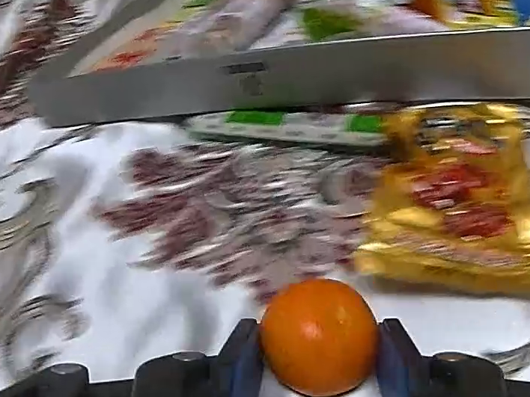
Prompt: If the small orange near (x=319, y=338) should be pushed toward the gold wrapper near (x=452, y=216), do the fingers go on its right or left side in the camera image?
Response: Left

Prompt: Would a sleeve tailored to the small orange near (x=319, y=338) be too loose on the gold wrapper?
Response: No

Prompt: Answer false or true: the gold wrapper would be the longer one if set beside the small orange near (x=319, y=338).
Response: True

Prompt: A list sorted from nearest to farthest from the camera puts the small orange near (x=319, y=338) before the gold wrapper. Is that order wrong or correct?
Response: Correct

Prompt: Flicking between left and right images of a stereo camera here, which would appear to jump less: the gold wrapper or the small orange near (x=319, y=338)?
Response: The gold wrapper

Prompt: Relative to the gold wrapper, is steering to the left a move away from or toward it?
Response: Away from

